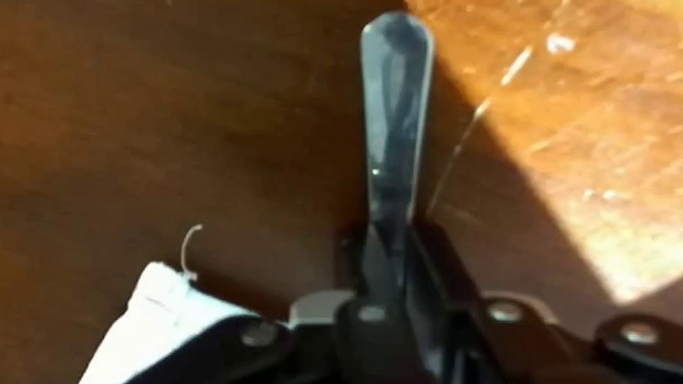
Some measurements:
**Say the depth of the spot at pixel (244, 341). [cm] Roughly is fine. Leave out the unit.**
12

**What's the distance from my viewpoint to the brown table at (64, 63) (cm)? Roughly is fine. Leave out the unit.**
16

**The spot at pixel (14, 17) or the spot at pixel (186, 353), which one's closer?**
spot at pixel (186, 353)

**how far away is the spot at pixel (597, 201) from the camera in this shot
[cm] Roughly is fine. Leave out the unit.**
17

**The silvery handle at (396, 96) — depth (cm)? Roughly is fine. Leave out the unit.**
16

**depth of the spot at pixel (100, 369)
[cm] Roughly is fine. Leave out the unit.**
18

